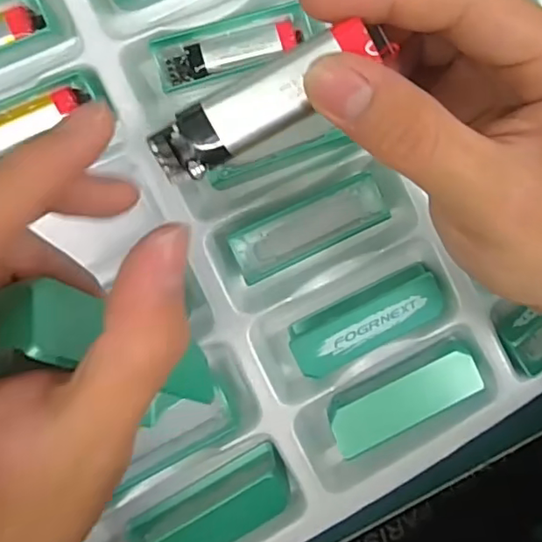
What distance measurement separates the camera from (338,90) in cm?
13.0

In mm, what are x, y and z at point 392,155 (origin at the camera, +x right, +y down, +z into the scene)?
(30, -29, 131)

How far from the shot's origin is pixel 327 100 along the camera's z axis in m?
0.132

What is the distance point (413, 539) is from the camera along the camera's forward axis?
0.332 meters

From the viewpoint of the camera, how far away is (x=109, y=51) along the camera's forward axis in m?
0.276

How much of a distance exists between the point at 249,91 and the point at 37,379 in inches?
3.43

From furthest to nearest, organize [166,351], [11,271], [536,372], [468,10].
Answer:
[536,372]
[11,271]
[166,351]
[468,10]

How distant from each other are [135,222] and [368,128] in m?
0.198

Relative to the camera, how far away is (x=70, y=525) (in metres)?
0.162

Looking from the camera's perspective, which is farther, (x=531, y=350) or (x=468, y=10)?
(x=531, y=350)

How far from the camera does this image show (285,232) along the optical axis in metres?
0.308

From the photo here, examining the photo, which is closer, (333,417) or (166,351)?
(166,351)

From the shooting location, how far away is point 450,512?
331 mm

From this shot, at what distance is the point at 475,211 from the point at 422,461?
199mm

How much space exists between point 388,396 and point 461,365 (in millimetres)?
40

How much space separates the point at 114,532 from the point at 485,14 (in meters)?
0.304

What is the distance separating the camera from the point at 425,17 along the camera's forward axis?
13.0 cm

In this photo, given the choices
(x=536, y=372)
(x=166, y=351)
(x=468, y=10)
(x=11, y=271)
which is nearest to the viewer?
(x=468, y=10)

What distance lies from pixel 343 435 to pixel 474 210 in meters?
0.185

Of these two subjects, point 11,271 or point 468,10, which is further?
point 11,271

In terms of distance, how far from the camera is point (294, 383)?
0.310 meters

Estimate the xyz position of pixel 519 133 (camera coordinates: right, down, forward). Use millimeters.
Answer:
(67, -37, 136)

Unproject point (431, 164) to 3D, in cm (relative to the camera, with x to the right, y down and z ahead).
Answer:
(3.9, -2.6, 12.9)
